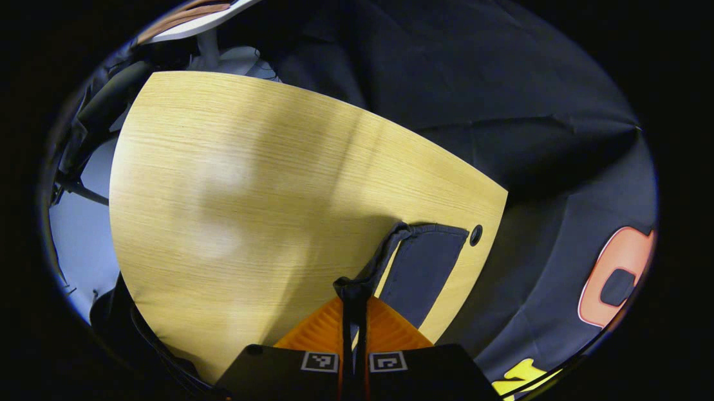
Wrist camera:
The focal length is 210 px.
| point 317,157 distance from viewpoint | 22.1 cm |
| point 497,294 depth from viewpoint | 42.8 cm |
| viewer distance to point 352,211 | 25.7 cm |
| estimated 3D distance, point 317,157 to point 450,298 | 52.1 cm |
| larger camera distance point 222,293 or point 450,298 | Point 450,298 |
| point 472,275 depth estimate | 48.0 cm |
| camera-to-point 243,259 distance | 20.5 cm |
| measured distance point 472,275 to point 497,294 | 10.9 cm |
